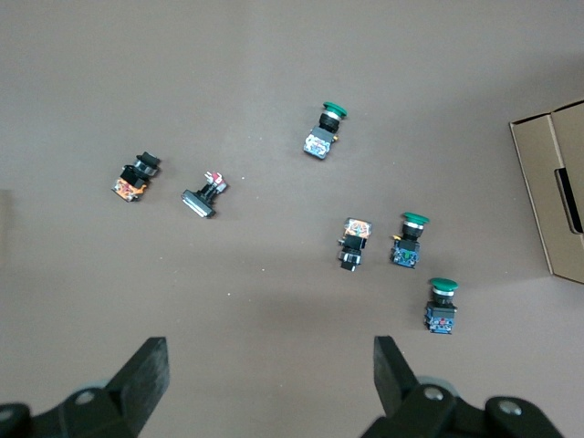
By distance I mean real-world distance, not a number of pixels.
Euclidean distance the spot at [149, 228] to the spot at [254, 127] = 22.9 centimetres
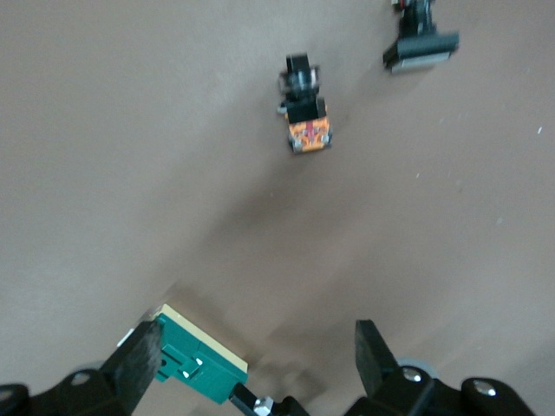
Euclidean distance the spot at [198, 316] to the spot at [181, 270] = 5.8 centimetres
